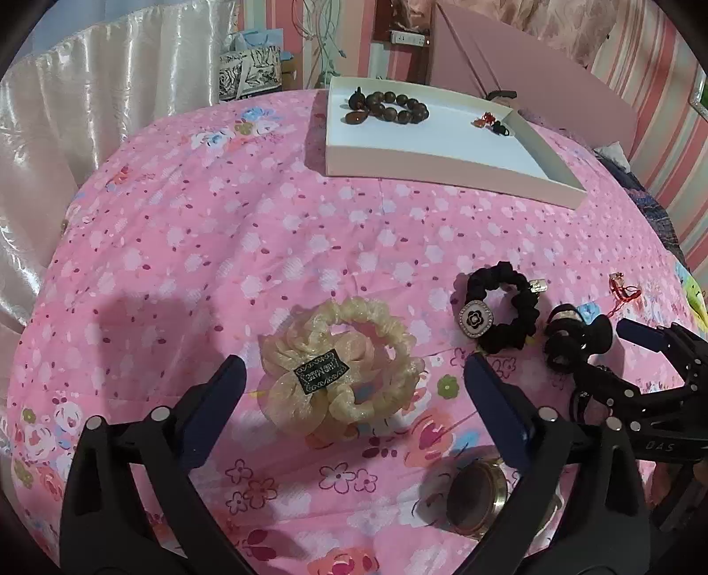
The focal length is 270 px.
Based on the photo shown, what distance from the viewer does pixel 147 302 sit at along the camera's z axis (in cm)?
15.5

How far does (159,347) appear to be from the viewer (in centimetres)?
14.1

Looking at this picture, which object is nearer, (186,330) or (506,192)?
(186,330)

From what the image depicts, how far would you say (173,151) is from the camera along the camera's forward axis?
250 millimetres

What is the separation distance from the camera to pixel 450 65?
0.837m

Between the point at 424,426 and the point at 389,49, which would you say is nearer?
the point at 424,426

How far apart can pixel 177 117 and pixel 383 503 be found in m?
0.542

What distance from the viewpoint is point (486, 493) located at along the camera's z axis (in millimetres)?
89

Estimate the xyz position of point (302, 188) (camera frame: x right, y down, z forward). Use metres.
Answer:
(-0.045, -0.082, 0.228)

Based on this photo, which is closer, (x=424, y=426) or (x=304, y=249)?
(x=424, y=426)

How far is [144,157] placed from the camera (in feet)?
0.815

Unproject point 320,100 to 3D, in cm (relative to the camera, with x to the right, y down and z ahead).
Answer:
(-5.0, -27.2, 34.5)

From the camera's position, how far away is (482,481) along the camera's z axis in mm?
98

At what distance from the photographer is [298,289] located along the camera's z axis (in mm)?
176

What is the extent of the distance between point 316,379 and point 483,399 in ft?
0.263

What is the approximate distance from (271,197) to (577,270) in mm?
301

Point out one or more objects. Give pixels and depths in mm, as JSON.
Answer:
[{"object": "cream scrunchie", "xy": [340, 381], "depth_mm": 133}, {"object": "pink bed", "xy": [221, 243], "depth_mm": 188}]

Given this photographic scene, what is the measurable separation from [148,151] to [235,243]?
9.80 inches
